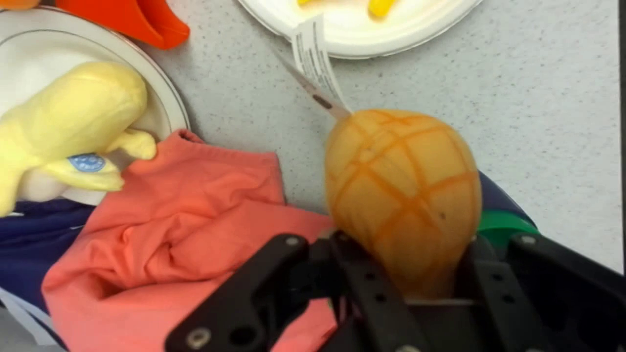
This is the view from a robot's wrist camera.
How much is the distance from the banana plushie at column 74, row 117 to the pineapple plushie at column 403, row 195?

The distance is about 0.195 meters.

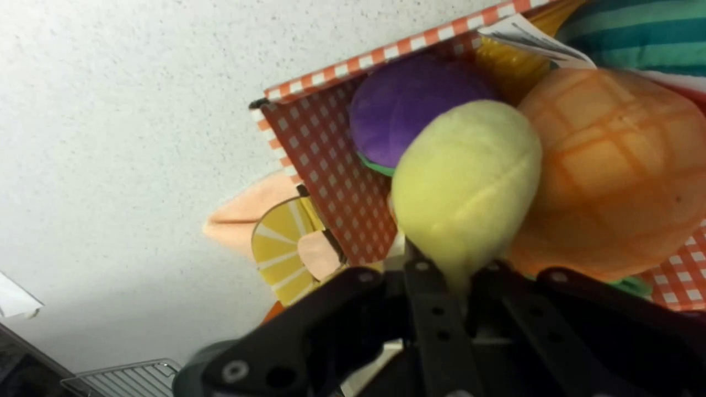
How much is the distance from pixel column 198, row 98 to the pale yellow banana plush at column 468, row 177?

The distance is about 0.228 meters.

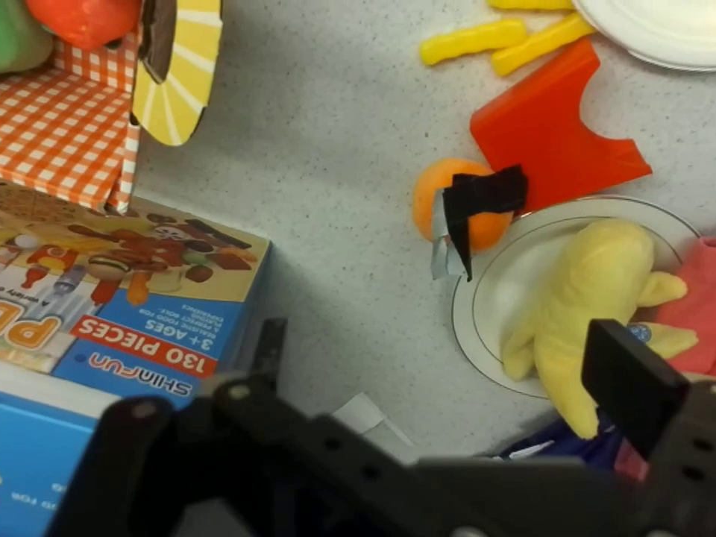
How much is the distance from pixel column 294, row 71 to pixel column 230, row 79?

The distance is about 0.038 meters.

